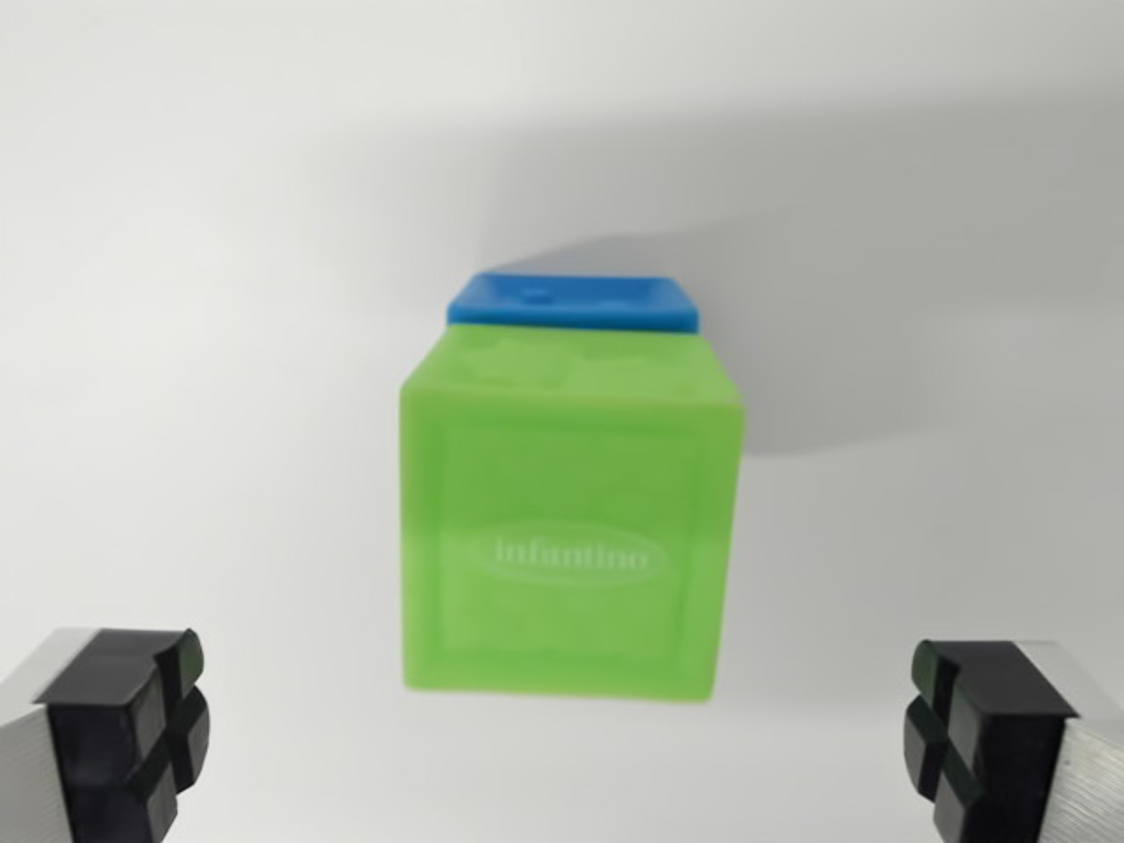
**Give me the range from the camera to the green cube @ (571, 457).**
14.0 cm.

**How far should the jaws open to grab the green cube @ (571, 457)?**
5.3 cm.

